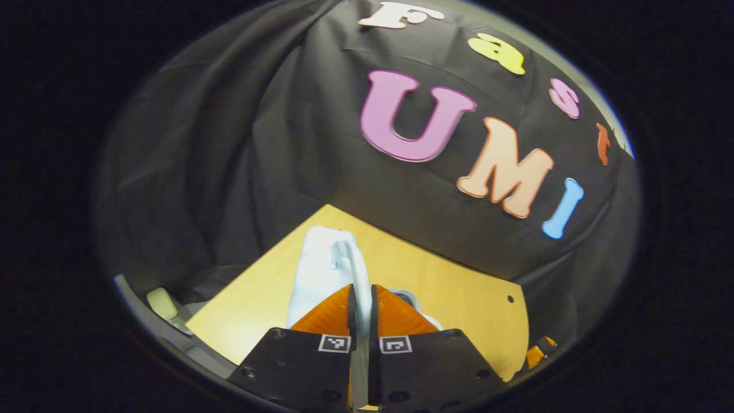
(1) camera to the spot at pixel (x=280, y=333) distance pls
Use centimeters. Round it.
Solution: 6
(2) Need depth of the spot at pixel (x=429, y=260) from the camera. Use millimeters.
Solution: 657
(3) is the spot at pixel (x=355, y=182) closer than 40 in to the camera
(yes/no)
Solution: Yes
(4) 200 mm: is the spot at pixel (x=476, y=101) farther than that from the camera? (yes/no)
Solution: Yes
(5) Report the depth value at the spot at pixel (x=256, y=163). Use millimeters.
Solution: 678
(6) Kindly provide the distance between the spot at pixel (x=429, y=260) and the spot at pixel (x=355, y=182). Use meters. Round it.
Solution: 0.44
